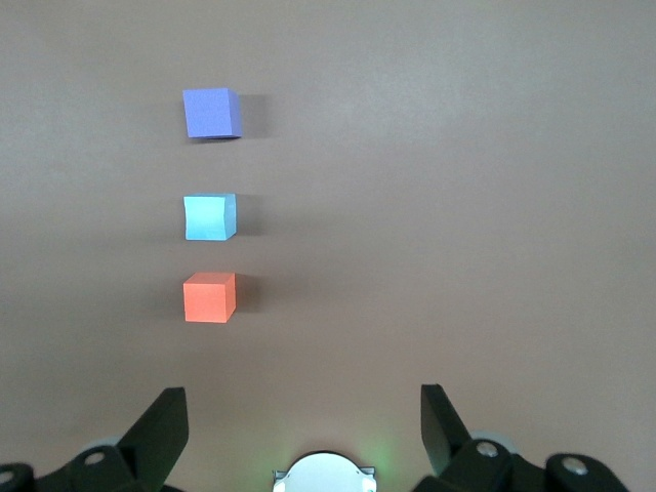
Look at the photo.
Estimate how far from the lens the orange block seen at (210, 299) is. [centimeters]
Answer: Relative to the camera, the orange block seen at (210, 299) sits at a depth of 58.3cm.
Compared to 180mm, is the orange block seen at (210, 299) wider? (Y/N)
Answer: N
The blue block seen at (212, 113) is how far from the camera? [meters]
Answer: The camera is separated from the blue block seen at (212, 113) by 0.520m.
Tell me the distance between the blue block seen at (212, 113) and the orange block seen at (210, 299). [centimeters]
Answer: The 3D distance between the blue block seen at (212, 113) and the orange block seen at (210, 299) comes to 26.2cm.
